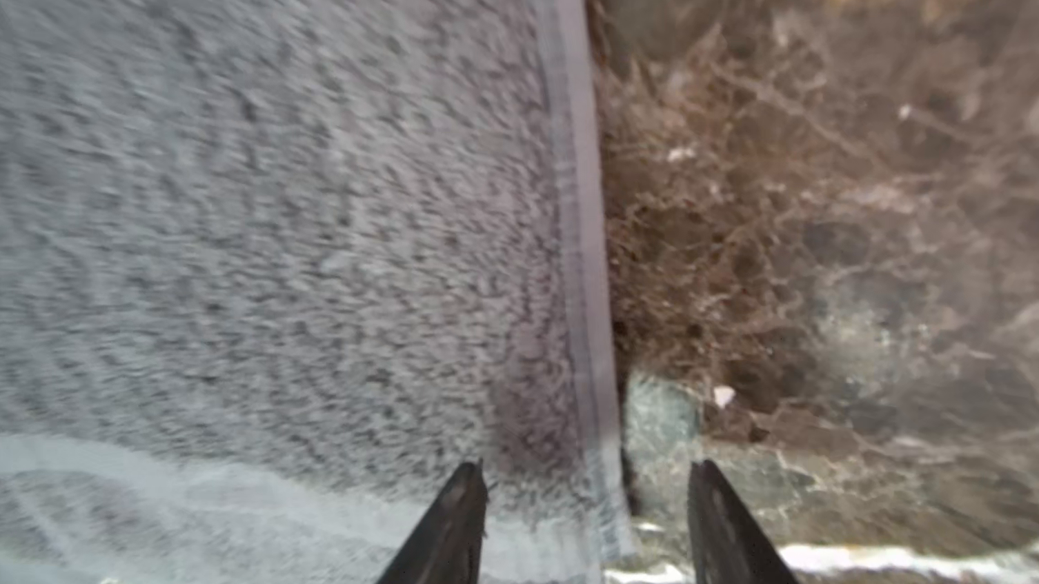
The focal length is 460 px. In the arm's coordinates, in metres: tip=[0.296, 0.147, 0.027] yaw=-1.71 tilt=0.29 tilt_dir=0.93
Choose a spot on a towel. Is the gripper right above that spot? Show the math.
Towel: pixel (248, 167)
Going straight down, the gripper lands at: (596, 426)
Gap right in the image ≈ -0.066 m
Gap up in the image ≈ 0.058 m
Image right, in the arm's axes = (cos(yaw), sin(yaw)) = (cos(-1.71), sin(-1.71)) = (-0.139, -0.990)
Image up, in the arm's axes = (-sin(yaw), cos(yaw)) = (0.990, -0.139)
Move = gap right × image right + gap up × image up = -0.066 × (-0.139, -0.990) + 0.058 × (0.990, -0.139) = (0.067, 0.057) m
Goal = tip + move = (0.296, 0.147) + (0.067, 0.057) = (0.363, 0.204) m
Length of the move = √(0.067² + 0.057²) = 0.088 m
Lined up (within 0.02 m)? 0.088 ≥ 0.02, so no
